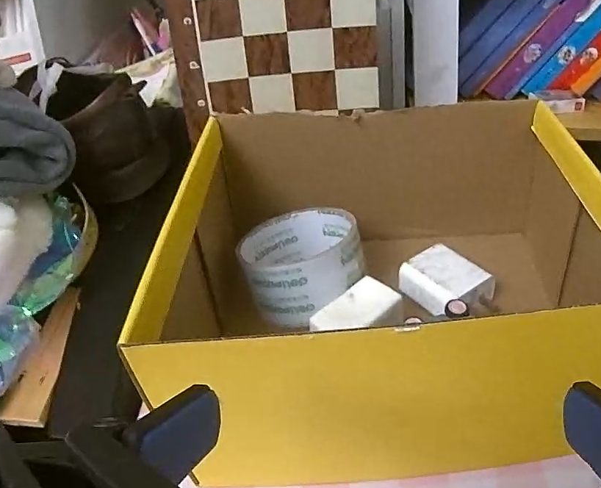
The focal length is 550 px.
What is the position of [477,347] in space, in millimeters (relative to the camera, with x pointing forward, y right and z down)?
(202, 68, 41)

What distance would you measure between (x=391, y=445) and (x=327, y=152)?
21.4 cm

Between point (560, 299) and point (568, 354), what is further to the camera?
point (560, 299)

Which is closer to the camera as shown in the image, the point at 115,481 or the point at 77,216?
the point at 115,481

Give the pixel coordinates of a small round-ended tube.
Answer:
(454, 308)

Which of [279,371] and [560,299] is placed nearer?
[279,371]

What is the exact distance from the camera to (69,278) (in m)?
0.361

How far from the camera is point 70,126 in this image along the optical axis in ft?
1.269

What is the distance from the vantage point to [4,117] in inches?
12.60

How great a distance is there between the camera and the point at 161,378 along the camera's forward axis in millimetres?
218

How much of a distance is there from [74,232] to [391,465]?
0.269 m

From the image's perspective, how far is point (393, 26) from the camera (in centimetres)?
50.2

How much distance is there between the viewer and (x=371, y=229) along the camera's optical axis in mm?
424

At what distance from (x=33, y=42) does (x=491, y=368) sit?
0.570m

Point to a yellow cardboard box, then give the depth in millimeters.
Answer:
[394,395], 220 millimeters

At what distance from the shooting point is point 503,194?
397 mm

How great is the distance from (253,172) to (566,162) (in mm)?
217

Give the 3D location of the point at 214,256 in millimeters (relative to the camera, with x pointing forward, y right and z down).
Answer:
(352, -56, 8)

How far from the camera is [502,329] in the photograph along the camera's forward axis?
19.6cm
